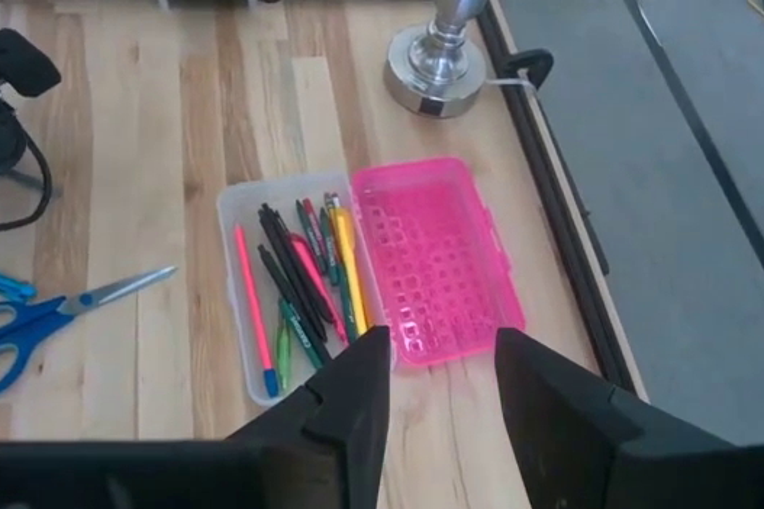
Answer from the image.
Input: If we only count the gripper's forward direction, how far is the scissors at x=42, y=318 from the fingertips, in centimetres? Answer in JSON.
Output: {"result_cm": 27.2}
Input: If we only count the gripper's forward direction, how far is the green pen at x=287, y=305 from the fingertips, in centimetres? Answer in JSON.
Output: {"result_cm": 30.8}
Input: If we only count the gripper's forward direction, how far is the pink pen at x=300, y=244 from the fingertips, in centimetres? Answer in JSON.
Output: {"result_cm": 35.5}
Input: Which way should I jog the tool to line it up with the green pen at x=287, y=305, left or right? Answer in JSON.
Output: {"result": "left"}
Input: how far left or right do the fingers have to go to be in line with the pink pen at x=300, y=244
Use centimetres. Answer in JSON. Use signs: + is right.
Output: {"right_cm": -11.2}
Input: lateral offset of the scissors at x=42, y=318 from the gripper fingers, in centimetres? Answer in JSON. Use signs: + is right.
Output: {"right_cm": -32.6}
